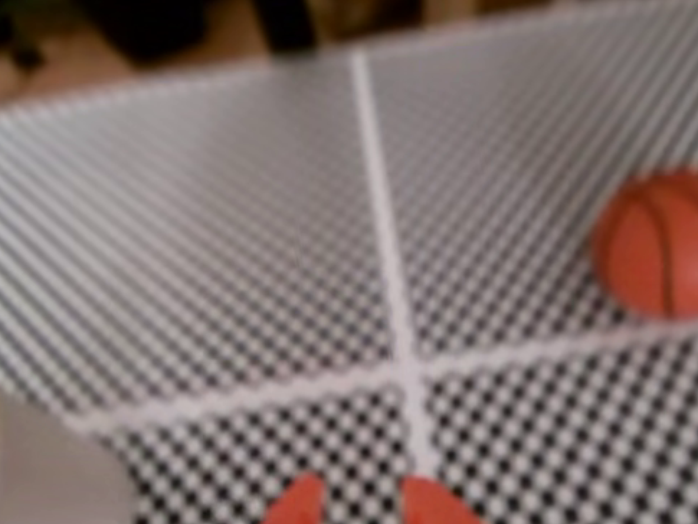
depth of the basketball near (678,242)

Along the camera's viewing axis, the basketball near (678,242) is 0.169 metres out.

What's the camera's distance to the point at (669,187)?

Along the camera's viewing axis, the point at (669,187) is 0.178 metres out.

Tell me how far it is between the basketball near (678,242) and the point at (669,187).

The distance from the basketball near (678,242) to the point at (669,187) is 0.023 metres.

